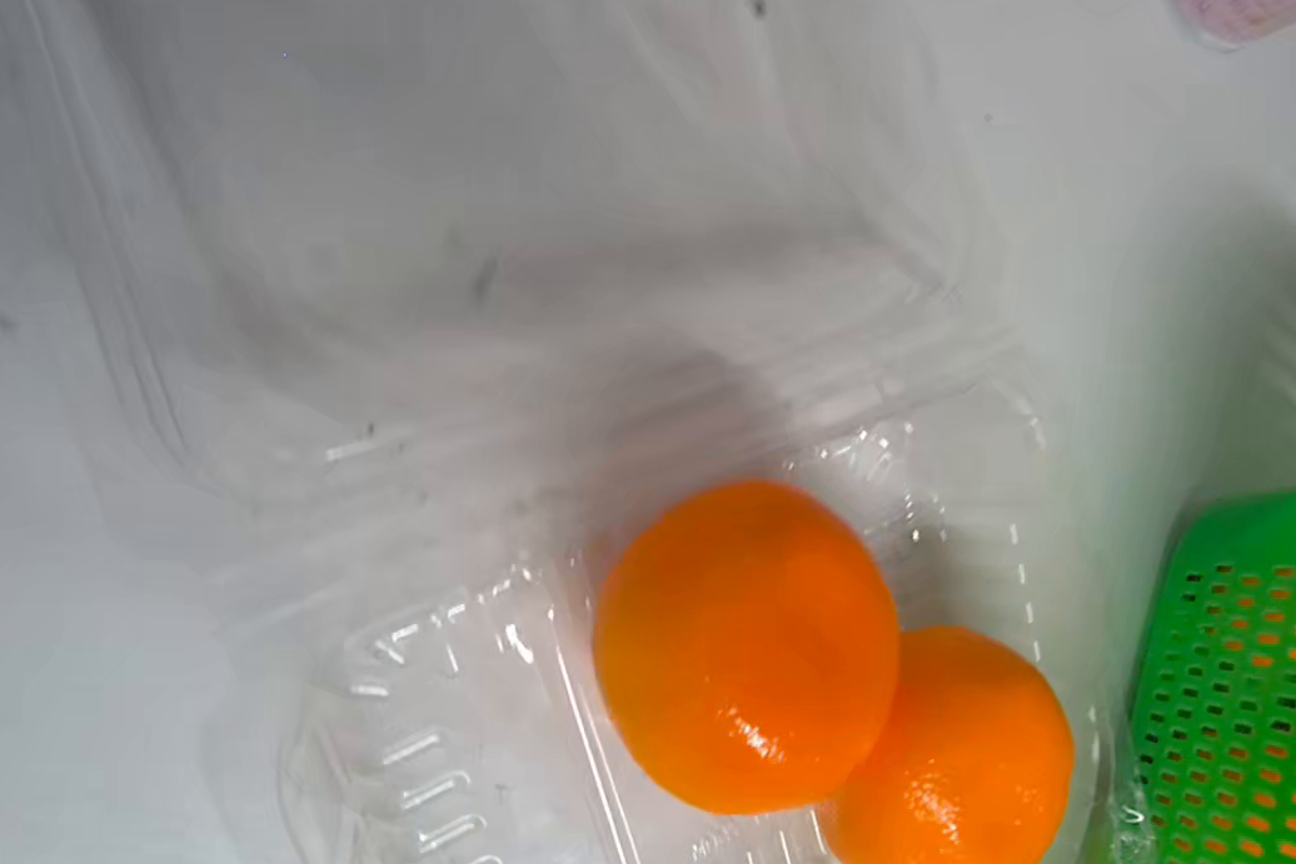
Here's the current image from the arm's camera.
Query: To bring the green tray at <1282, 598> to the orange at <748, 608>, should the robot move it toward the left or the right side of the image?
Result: Left.
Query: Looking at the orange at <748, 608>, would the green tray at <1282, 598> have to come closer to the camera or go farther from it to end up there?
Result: Closer.
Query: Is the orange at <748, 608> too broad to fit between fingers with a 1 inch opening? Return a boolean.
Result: True
